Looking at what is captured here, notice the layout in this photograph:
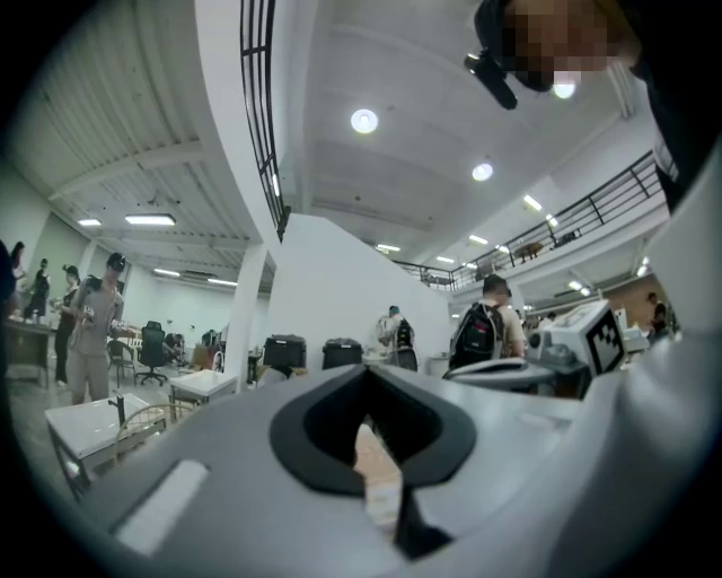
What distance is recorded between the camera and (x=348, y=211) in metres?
6.595

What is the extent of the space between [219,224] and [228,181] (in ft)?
4.618

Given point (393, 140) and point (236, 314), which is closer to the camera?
point (236, 314)

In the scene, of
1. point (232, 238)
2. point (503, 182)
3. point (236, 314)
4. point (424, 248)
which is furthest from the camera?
point (424, 248)

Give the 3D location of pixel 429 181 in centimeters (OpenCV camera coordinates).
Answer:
(221.2, -334.6, 497.7)

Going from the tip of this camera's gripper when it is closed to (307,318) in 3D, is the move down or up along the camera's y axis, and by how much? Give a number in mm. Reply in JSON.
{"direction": "down", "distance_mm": 642}

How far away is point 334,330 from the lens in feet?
10.106

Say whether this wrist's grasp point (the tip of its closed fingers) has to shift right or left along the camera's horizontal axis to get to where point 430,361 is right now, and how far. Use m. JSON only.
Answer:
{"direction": "right", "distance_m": 1.455}

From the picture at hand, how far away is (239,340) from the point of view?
1.794 metres

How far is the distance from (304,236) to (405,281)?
249.0cm

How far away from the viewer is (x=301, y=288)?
10.259ft

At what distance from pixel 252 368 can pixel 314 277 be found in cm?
224.5

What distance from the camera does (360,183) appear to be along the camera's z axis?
532.9 centimetres

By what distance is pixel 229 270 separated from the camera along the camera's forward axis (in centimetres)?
390.6

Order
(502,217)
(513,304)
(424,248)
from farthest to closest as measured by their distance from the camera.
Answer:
(424,248) > (502,217) > (513,304)

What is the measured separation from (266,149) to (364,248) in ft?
8.742

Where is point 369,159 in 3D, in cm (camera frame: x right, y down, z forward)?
(19.3, -364.6, 444.6)

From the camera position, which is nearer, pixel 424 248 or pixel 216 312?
pixel 216 312

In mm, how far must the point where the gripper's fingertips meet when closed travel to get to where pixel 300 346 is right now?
2447

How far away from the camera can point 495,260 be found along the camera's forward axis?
494.1cm

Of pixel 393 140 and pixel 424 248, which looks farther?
pixel 424 248

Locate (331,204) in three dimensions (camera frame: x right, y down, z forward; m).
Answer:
(-1.267, -3.037, 6.343)

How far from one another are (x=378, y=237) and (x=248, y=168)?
23.460 ft

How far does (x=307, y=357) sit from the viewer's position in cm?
279.2

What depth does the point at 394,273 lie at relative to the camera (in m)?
3.833

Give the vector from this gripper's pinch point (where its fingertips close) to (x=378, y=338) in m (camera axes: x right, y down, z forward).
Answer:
(0.299, 1.079, 3.144)

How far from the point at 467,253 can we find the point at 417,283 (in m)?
6.292
